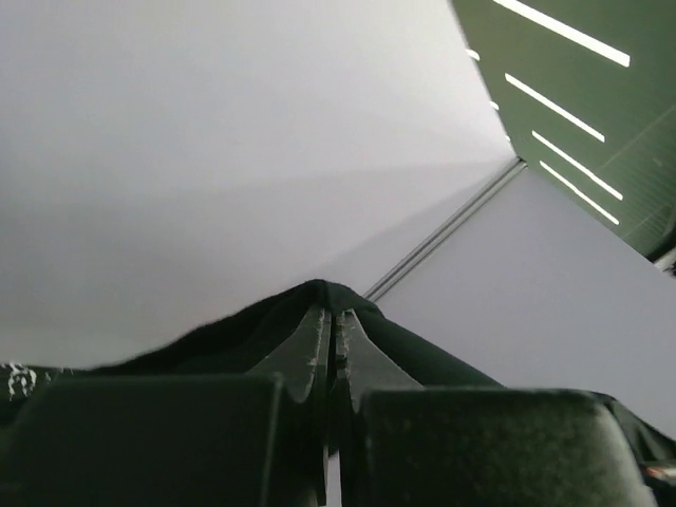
Query: So how far away from us is the surface at (506, 472) in this picture?
Result: about 30 millimeters
Query: what is distance of the surface at (53, 79) to the camera
Result: about 440 millimeters
Query: Let me know the depth of the surface at (136, 132).
Result: about 523 millimeters
Query: Which is farther from the spot the photo was taken from, the surface at (87, 125) or the surface at (229, 271)?
Result: the surface at (229, 271)
Query: Range to the surface at (555, 270)?
Result: about 948 millimeters
Query: Can you tell how far the surface at (462, 77) is from the camera?
Result: about 724 millimeters
Query: how far between the surface at (87, 125) and the surface at (229, 271)
Result: about 379 millimeters
